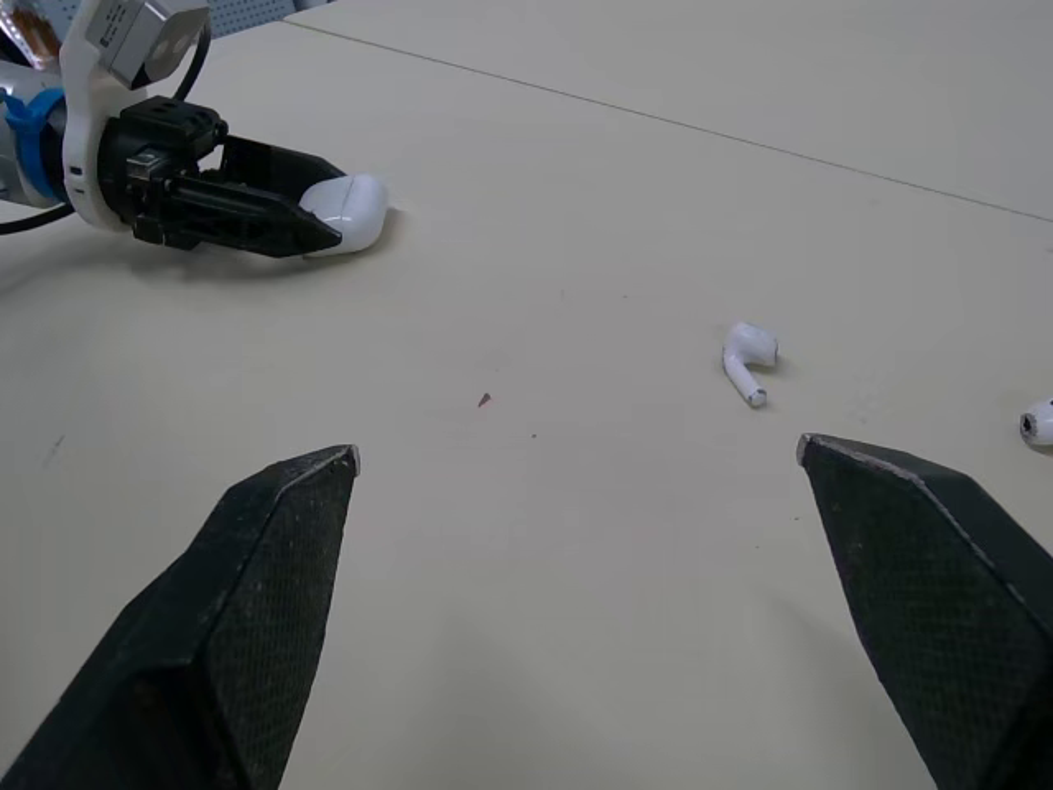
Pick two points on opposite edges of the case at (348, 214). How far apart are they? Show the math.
True size ≈ 3.2 cm
Edge pixels: (318, 218), (387, 209)
Apparent size = √((387 − 318)² + (218 − 209)²) = 70 px
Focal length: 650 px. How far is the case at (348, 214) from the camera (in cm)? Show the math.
Distance from the camera = focal length × true size / apparent size = 650 × 3.2 / 70 = 29.7 cm
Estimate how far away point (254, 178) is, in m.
0.32
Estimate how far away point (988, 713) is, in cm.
6.2
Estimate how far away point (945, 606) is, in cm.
6.8
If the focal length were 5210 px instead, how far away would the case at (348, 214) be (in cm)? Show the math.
Distance from the camera = focal length × true size / apparent size = 5210 × 3.2 / 70 = 238.2 cm
